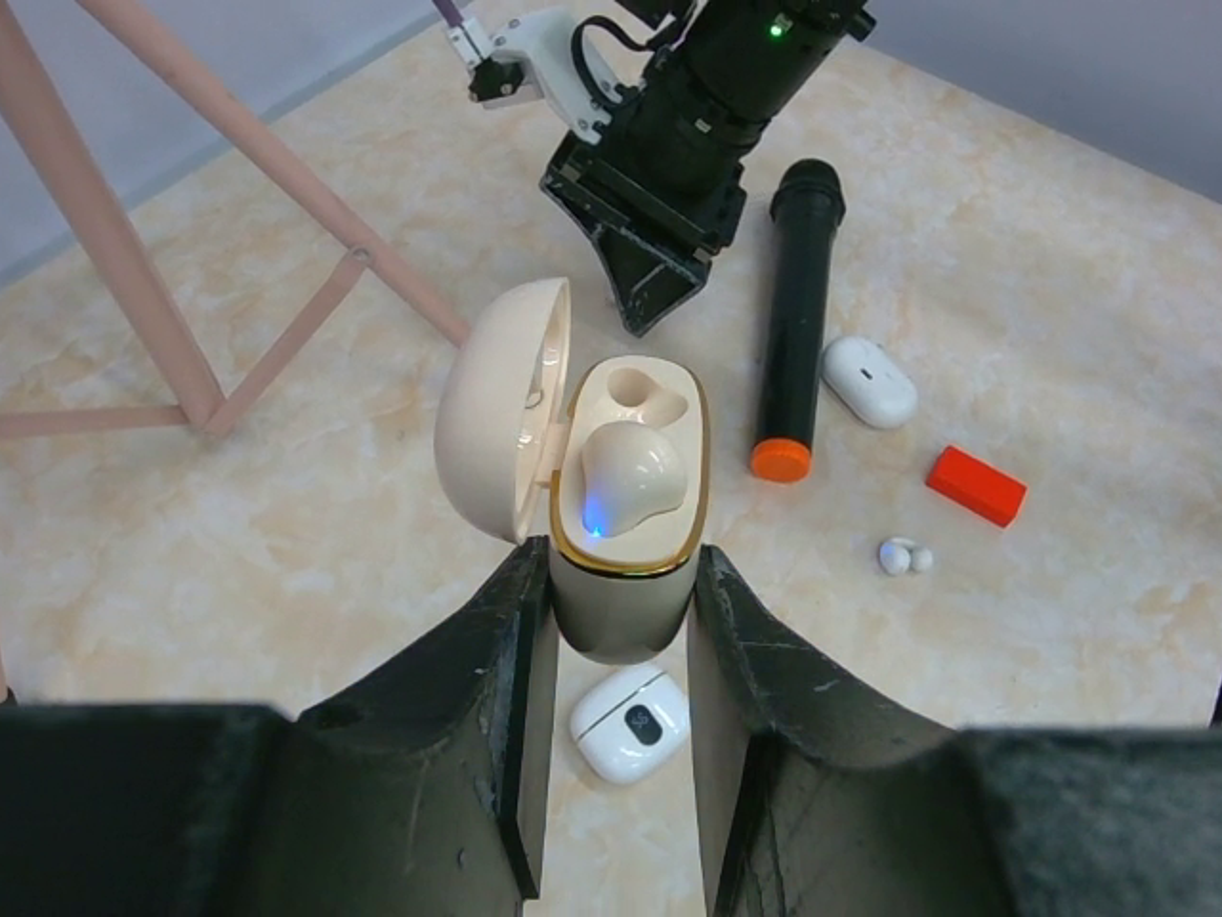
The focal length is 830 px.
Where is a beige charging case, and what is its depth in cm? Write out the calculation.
Location: (506, 434)
Opposite edges: (475, 327), (692, 580)
Apparent span = sqrt((692 - 475)^2 + (580 - 327)^2) = 333 px
Physical span ≈ 4.7 cm
Distance = focal length * physical span / apparent span = 830 * 4.7 / 333 = 11.7 cm
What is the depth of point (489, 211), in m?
0.57
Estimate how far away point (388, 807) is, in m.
0.05
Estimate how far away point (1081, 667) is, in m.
0.43
